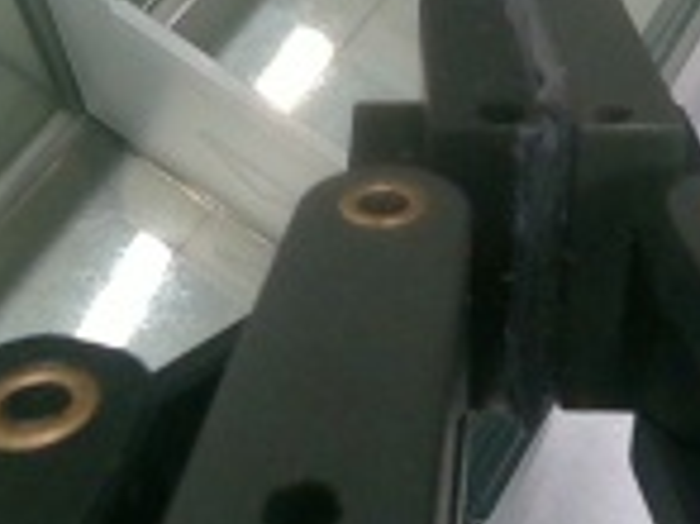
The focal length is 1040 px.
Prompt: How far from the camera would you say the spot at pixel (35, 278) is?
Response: It's 5.5 in away.

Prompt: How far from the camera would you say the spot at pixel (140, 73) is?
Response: It's 4.6 in away.

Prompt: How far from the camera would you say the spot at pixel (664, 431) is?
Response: It's 3.2 in away.

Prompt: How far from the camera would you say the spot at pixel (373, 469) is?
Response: It's 2.2 in away.

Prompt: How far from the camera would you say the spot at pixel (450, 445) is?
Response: It's 2.4 in away.

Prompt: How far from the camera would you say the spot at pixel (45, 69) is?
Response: It's 5.2 in away.

